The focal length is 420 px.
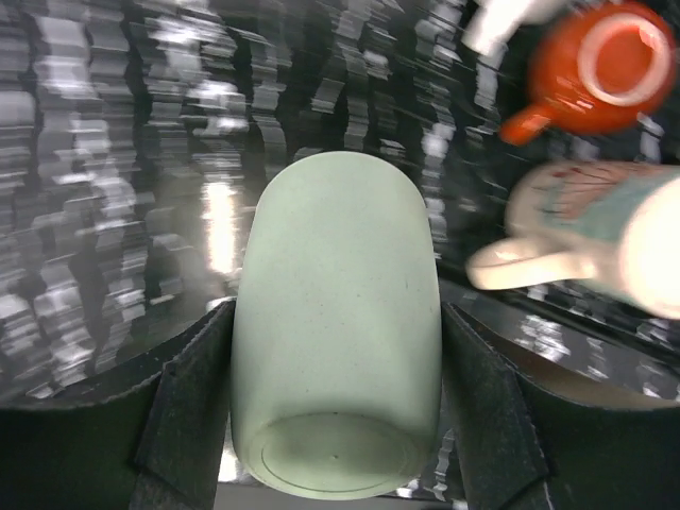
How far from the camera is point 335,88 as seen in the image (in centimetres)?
35.2

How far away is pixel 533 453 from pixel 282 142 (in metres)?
0.332

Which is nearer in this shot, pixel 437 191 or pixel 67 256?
pixel 437 191

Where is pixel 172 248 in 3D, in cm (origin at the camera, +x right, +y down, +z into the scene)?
(-16.1, -1.1, 38.8)

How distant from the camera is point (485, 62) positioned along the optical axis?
34.1 centimetres

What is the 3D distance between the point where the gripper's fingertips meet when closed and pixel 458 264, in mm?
252

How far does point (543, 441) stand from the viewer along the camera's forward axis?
71mm

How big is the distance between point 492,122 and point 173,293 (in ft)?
1.078

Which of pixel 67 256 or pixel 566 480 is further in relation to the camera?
pixel 67 256

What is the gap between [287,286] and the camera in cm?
11.6

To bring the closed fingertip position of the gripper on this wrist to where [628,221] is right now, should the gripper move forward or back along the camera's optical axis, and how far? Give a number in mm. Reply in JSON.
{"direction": "forward", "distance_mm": 56}

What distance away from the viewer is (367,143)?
1.181 feet

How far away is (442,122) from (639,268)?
20.1cm

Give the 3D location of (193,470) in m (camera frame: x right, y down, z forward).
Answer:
(-0.036, 0.051, 0.100)

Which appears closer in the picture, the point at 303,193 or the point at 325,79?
the point at 303,193

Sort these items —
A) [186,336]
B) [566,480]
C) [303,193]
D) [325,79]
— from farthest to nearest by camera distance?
[325,79] > [303,193] > [186,336] > [566,480]

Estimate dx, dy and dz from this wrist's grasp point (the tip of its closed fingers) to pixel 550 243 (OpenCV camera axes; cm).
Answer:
(13.8, -3.0, 12.3)

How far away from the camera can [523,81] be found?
343 millimetres

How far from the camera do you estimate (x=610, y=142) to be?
13.74 inches

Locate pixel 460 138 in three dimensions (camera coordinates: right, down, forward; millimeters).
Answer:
(100, -103, 355)

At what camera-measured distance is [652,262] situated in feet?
0.668

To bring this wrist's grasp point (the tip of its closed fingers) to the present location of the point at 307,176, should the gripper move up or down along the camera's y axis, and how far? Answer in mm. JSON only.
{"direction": "up", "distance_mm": 49}

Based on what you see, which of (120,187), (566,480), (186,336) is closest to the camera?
(566,480)

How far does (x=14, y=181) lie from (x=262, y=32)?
26.9 centimetres

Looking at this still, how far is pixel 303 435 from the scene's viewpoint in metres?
0.103

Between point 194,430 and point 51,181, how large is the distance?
1.255 feet

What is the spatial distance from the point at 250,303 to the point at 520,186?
0.305 meters
